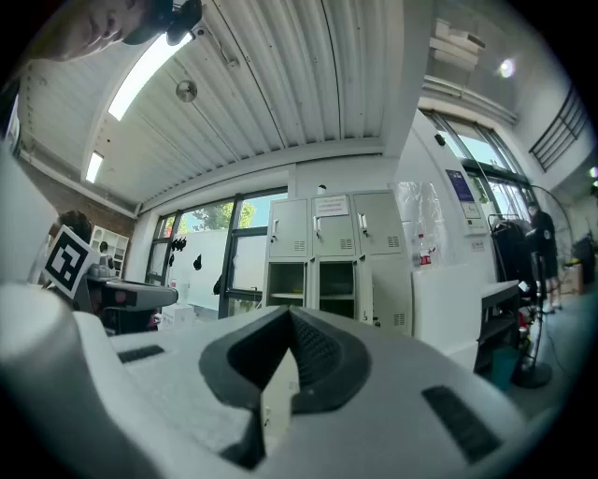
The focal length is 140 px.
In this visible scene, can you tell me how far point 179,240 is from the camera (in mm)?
2335

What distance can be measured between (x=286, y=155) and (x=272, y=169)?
263 millimetres

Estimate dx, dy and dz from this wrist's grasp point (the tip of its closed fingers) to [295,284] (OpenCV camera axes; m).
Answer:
(0.032, 0.335, 1.063)

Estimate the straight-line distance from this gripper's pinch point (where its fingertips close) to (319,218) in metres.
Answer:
0.85

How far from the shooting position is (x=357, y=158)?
1.50 meters

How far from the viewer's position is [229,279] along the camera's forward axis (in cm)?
174.9

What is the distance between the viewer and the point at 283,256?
906 millimetres

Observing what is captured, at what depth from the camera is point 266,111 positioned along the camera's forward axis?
120.5 centimetres

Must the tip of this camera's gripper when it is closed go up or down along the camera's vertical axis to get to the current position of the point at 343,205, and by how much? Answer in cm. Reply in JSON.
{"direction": "up", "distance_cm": 27.9}

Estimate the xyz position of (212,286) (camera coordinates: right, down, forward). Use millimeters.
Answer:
(-1152, 683, 1823)

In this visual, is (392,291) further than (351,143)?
No

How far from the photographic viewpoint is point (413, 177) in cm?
124.5

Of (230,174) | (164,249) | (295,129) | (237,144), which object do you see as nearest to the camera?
(295,129)

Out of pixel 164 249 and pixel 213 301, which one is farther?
pixel 164 249

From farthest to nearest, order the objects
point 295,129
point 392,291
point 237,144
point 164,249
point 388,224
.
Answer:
point 164,249 → point 237,144 → point 295,129 → point 388,224 → point 392,291

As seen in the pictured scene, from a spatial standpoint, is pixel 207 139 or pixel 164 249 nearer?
pixel 207 139

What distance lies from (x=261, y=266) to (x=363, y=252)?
127.2 centimetres

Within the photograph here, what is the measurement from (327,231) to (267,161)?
1386 mm

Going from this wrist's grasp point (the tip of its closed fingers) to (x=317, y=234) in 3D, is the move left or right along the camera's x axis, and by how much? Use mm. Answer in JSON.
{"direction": "right", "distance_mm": 162}

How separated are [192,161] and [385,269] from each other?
2.69 m

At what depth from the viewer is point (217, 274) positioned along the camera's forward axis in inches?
73.40

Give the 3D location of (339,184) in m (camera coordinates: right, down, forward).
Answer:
(0.513, -0.597, 1.452)

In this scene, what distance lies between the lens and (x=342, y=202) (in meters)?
0.91

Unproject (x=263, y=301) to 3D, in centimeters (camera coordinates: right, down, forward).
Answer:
(-18.8, 39.5, 84.3)

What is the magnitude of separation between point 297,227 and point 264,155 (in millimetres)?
1397

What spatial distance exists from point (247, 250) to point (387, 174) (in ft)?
6.44

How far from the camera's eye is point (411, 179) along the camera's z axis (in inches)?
49.09
